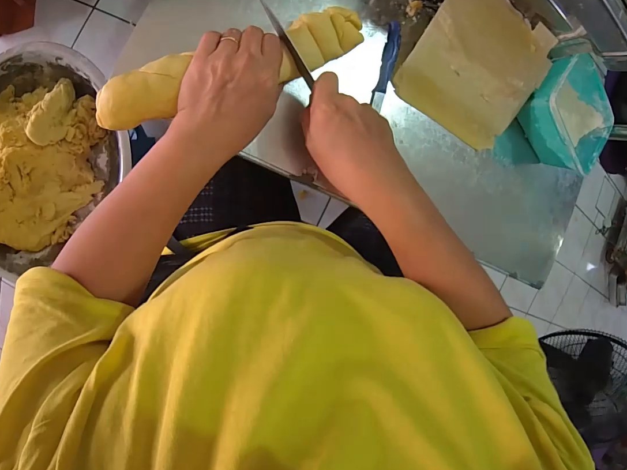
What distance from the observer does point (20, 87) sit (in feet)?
1.450

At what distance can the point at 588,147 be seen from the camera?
0.398 m

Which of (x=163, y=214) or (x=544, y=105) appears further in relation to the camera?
(x=544, y=105)

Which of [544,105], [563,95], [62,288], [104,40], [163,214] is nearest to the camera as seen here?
[62,288]

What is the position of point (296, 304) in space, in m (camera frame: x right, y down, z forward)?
(-0.010, 0.041, 0.205)

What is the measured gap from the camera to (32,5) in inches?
24.39

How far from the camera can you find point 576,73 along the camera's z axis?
0.387 meters

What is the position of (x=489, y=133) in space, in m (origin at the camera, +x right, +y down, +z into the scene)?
(0.227, -0.126, 0.403)

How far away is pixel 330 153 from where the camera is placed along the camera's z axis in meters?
0.282

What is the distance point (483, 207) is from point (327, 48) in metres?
0.291

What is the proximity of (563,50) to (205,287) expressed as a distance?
487 mm

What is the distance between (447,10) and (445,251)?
25.7 centimetres

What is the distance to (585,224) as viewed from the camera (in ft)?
4.822

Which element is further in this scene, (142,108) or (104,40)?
(104,40)

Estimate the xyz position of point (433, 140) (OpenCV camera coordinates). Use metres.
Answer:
(0.143, -0.111, 0.396)

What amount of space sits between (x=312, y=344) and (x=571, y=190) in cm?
55.5

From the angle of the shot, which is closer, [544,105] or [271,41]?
[271,41]

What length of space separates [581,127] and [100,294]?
0.654 m

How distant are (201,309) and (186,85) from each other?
184 mm

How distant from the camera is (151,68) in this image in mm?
258

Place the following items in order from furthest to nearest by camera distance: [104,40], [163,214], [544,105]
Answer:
[104,40] → [544,105] → [163,214]

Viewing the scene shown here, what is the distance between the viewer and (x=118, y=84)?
0.254m

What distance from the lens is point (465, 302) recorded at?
0.943 feet
